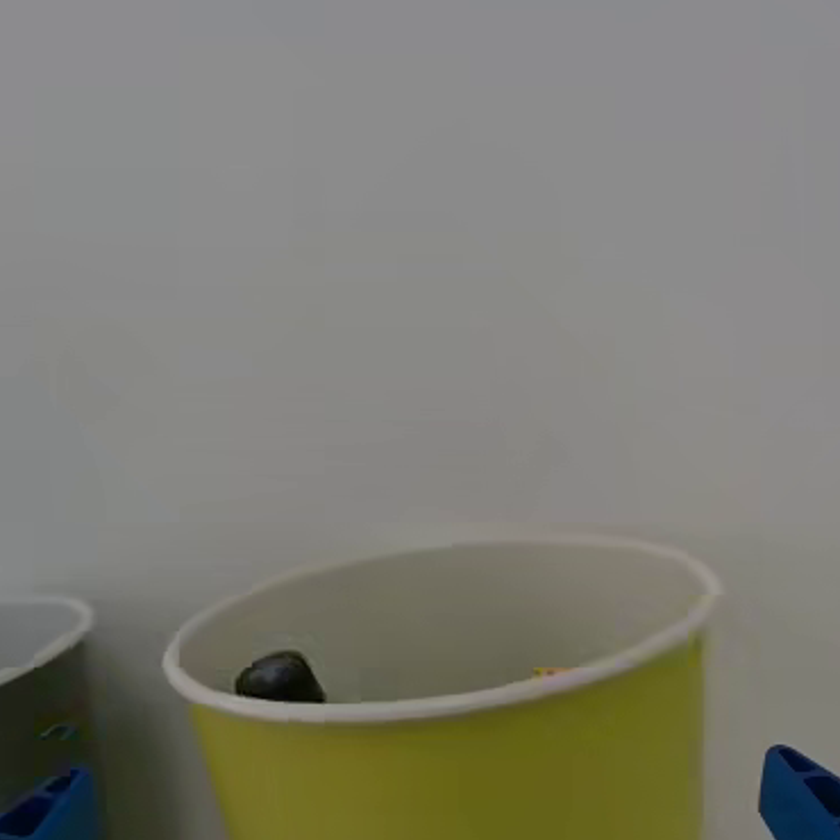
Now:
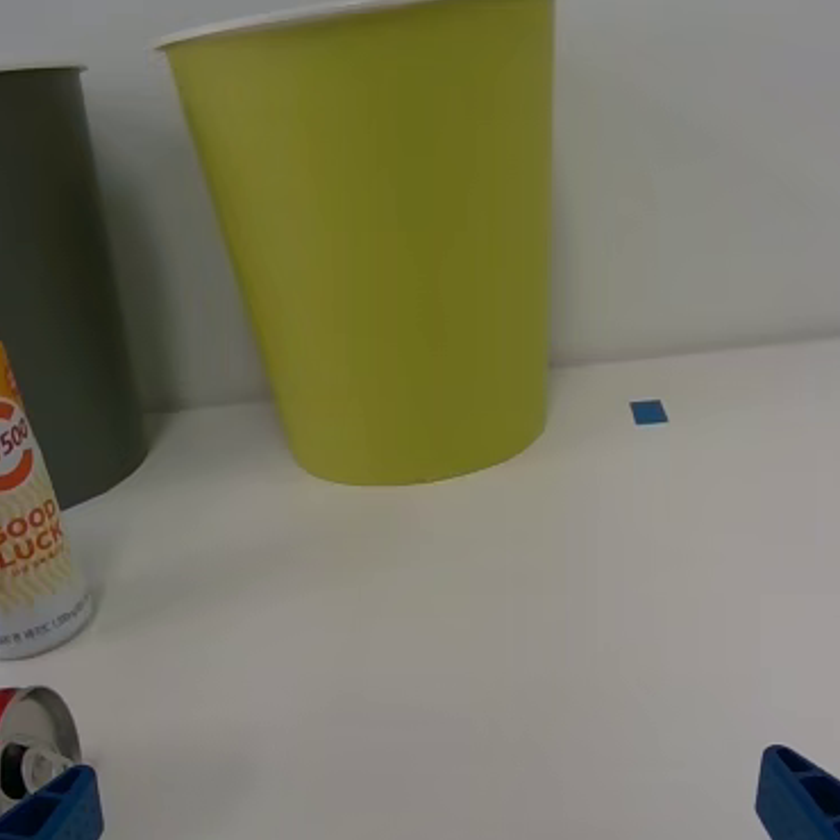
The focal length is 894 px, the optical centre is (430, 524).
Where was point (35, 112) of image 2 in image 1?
[2, 733]
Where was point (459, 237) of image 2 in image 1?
out of view
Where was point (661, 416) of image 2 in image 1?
out of view
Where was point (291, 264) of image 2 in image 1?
out of view
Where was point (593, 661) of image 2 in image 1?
out of view
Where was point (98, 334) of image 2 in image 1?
out of view
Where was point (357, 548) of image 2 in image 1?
out of view
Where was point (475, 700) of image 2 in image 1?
out of view
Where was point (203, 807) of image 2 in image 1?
out of view
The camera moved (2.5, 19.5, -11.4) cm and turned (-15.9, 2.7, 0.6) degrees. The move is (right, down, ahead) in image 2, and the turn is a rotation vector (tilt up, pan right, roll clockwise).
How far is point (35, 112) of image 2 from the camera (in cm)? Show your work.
In image 1: (2, 733)
Lens distortion: small
With the camera's turn undone = (2, 733) rotated by (15.9, -2.7, -0.6) degrees = (-38, 488)
Disparity in y = 488 - 112 = 376 px
Pixels from centre = 488 - 524 = -36 px
Depth = (focal length · move down - pixels from centre · move ahead) / disparity = (894 · 19.5 - (-36) · (-11.4)) / 376 = (17433 - 410.4) / 376 = 17022.6 / 376 = 45.3 cm
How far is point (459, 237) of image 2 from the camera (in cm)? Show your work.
In image 1: out of view, so can't triangulate
Depth ≈ 42.9 cm
